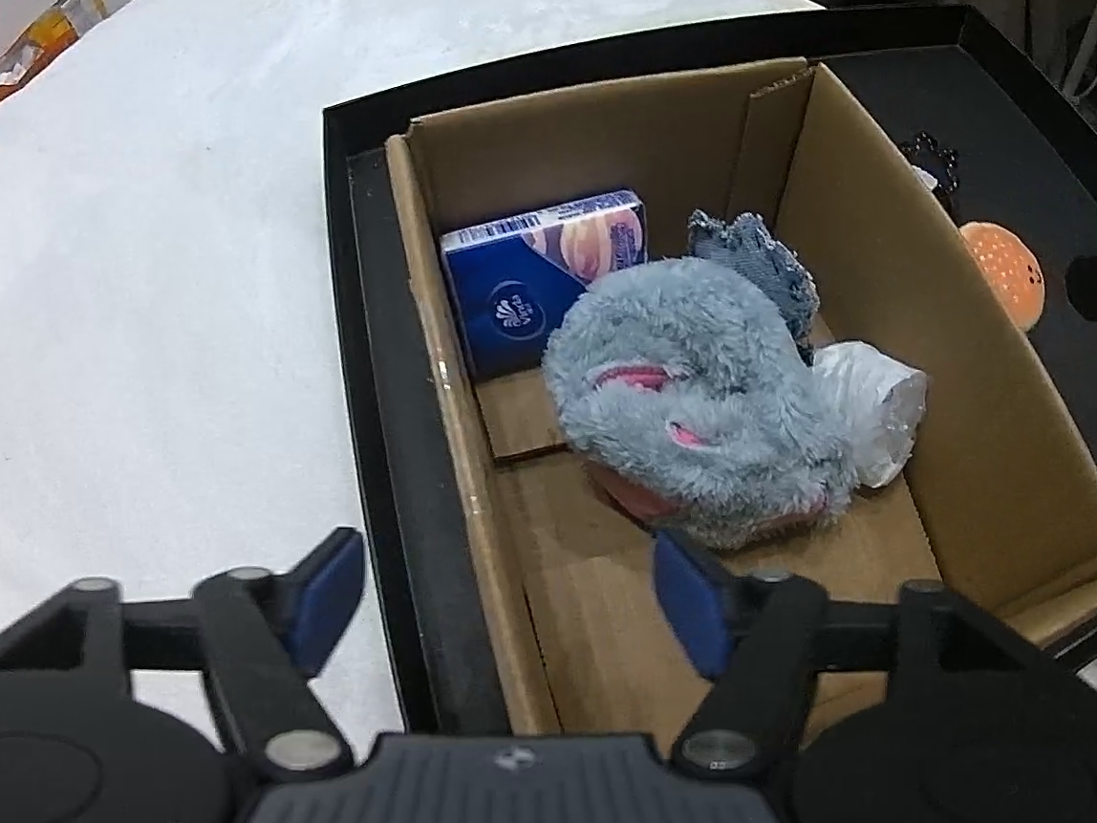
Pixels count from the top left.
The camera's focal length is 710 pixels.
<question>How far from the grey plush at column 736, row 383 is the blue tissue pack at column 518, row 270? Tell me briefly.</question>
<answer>roughly 8.6 centimeters</answer>
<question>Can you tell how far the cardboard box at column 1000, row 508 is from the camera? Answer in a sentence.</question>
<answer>The depth is 17.4 centimeters.</answer>
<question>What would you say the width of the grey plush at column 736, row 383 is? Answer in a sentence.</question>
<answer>My estimate is 6.5 centimeters.</answer>
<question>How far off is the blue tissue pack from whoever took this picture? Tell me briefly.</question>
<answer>About 24.3 centimeters.</answer>
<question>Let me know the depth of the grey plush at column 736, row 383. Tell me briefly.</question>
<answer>Close to 19.7 centimeters.</answer>
